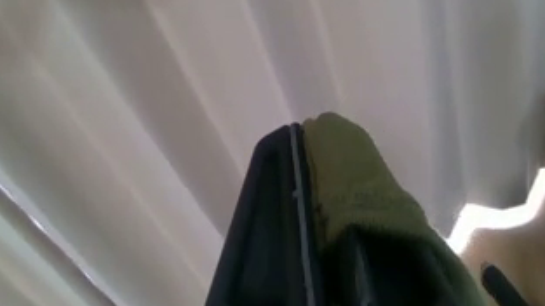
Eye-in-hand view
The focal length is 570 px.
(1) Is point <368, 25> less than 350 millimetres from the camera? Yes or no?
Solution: No.
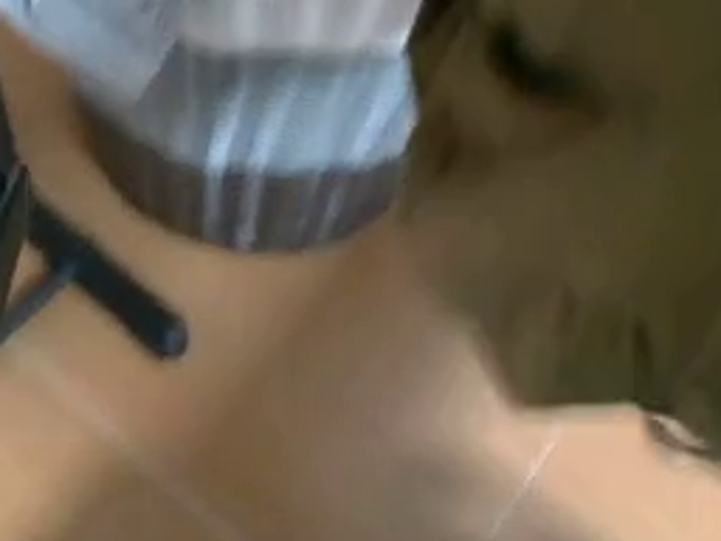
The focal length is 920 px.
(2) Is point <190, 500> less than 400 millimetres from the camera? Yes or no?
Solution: No.
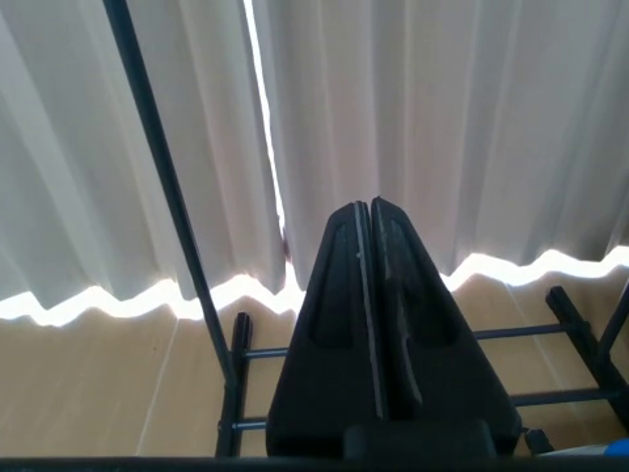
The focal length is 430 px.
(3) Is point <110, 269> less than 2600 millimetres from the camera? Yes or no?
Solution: Yes.
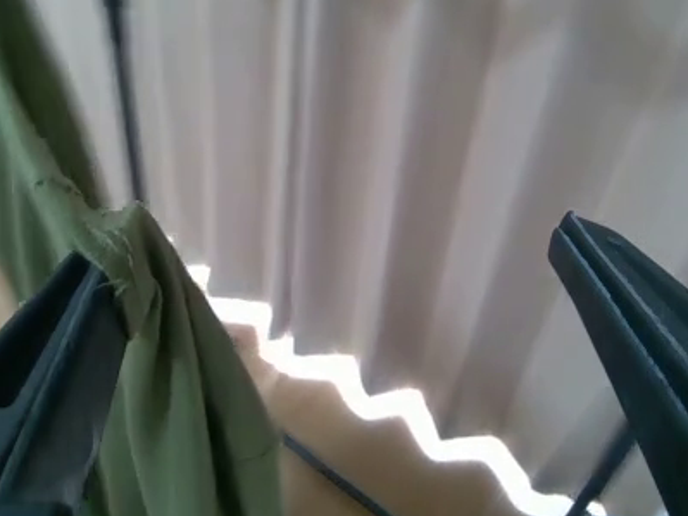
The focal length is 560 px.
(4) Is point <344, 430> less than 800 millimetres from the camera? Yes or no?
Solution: No.
